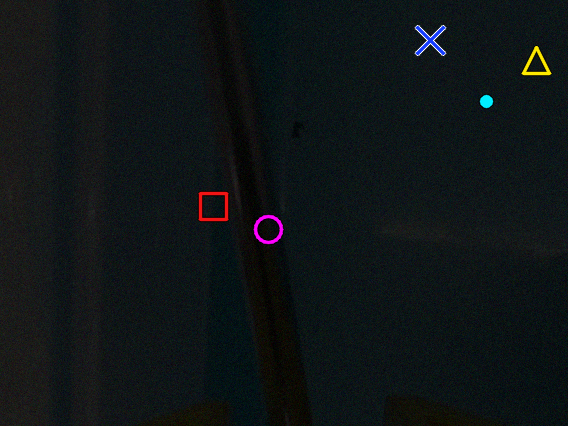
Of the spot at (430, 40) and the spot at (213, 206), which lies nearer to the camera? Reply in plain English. Closer: the spot at (430, 40)
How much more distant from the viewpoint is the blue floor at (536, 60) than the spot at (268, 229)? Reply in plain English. I'd say 0.066 metres.
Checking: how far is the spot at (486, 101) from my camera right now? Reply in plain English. That's 0.142 metres.
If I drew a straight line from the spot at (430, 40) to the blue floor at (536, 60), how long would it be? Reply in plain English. approx 0.027 metres
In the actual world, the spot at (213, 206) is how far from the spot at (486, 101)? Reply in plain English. Roughly 0.098 metres in a straight line.
